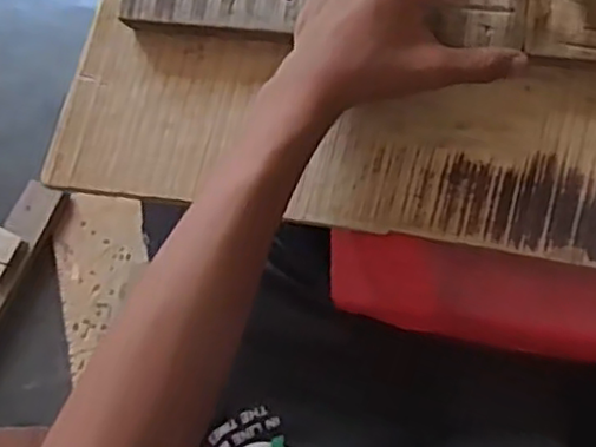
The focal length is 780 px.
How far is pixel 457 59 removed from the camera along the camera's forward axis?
382mm

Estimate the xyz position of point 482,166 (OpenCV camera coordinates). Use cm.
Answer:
(10.3, -3.1, 42.1)

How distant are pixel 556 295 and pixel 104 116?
0.280 meters

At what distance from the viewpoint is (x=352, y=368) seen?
517 mm

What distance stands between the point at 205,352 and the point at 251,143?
101mm

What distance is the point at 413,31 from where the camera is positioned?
38.1 centimetres

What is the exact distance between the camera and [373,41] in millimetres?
379

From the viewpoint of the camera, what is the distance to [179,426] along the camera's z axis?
13.58 inches

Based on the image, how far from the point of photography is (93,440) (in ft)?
1.051

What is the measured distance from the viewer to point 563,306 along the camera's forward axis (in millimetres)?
422

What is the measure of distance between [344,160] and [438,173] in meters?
0.054

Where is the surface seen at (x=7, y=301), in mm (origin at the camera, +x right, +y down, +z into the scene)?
(-255, 69, 760)

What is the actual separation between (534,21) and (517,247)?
124 mm

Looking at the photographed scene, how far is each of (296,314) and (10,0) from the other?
1.777 feet

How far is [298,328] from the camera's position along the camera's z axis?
52.2 centimetres

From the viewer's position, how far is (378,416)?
19.86 inches

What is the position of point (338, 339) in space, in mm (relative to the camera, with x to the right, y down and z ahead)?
(28, 77, 521)

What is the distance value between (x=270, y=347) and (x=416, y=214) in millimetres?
151
